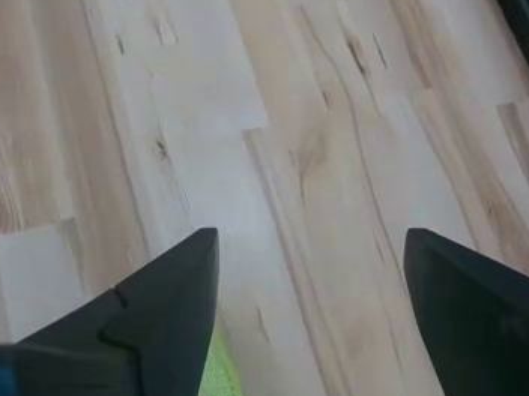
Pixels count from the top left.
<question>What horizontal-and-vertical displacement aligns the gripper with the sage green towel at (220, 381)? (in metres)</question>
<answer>left by 0.036m, then down by 0.150m</answer>
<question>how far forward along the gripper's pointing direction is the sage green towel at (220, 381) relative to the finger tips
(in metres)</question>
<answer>0.110m</answer>
